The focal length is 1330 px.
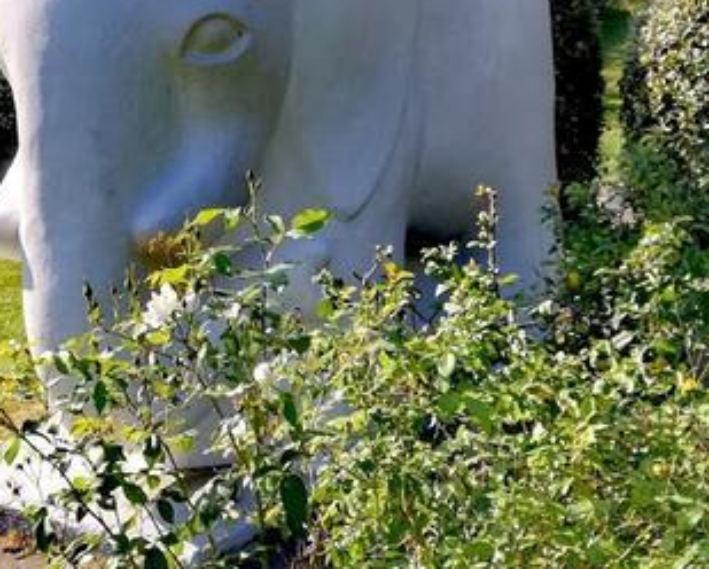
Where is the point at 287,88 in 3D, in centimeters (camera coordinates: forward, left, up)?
(450, 23, 67)

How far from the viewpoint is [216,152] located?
4.29m

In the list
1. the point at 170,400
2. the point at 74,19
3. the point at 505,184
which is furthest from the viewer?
the point at 505,184

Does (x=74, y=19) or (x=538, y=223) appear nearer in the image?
(x=74, y=19)

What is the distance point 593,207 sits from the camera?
5961 mm

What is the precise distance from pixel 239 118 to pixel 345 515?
1.99 meters

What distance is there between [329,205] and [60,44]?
1.05m

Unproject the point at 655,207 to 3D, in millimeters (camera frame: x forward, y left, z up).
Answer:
(5675, -1284, 330)

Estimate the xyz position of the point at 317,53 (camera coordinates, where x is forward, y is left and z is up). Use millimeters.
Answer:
(4478, 125, 783)

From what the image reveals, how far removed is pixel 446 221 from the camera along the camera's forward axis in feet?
17.3

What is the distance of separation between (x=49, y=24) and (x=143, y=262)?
0.79 m

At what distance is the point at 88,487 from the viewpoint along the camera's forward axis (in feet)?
7.06

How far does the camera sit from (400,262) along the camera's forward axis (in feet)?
16.0

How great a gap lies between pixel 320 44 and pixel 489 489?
2.32 metres

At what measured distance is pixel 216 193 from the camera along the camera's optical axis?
422 cm

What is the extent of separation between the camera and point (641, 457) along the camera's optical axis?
2.58 m

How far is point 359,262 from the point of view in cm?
453

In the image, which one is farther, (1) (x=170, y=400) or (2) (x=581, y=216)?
(2) (x=581, y=216)

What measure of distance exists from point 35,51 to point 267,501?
7.26ft

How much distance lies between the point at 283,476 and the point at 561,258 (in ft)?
10.5

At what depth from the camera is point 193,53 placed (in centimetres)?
420

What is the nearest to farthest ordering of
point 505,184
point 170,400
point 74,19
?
point 170,400 → point 74,19 → point 505,184

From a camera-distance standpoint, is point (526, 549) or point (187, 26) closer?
point (526, 549)
